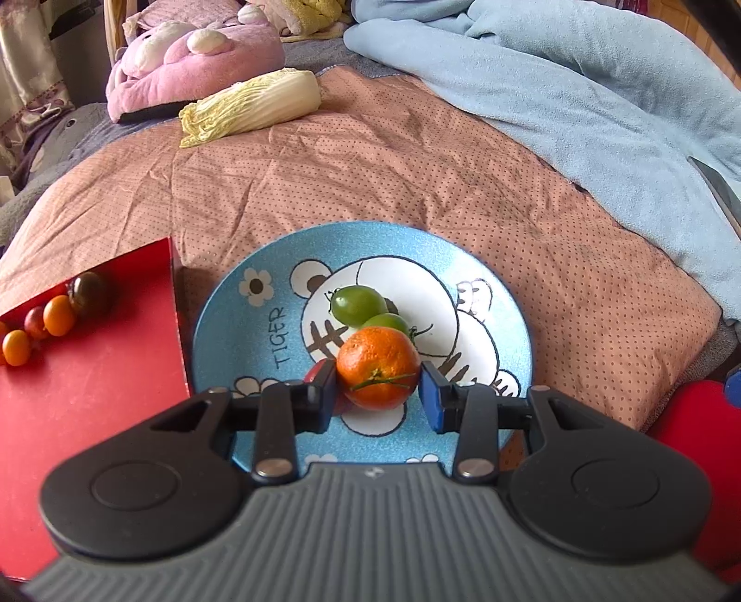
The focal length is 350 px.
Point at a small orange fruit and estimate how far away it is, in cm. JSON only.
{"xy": [379, 362], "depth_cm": 13.4}
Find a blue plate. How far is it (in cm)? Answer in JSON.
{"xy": [266, 322], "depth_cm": 23.0}
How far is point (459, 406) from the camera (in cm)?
9.9
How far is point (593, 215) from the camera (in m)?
0.318
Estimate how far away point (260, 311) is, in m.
0.232
